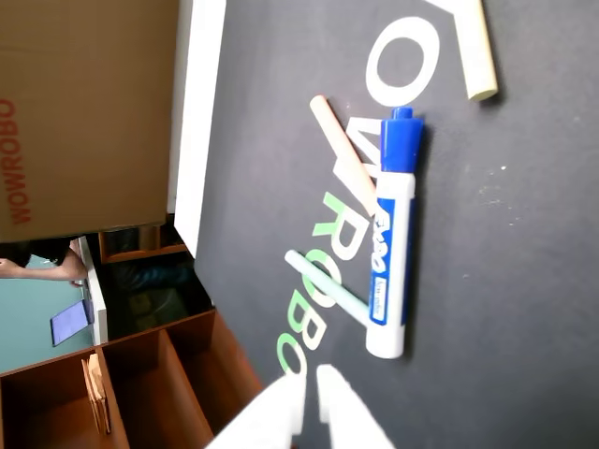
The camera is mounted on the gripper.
Where in the image do you see the cardboard box, and how far from the camera (in millimeters)?
=> (84, 112), 407 mm
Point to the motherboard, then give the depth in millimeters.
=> motherboard not visible
Estimate depth: the blue marker. Give it in millimeters. Digits only.
=> 154
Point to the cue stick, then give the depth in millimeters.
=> cue stick not found
